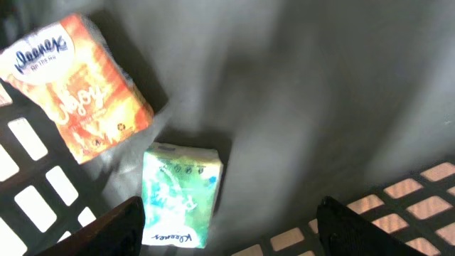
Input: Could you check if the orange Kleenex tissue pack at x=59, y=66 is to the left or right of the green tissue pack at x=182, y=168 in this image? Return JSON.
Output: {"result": "left"}
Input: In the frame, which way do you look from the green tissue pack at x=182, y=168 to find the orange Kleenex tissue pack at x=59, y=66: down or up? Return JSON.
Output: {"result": "up"}
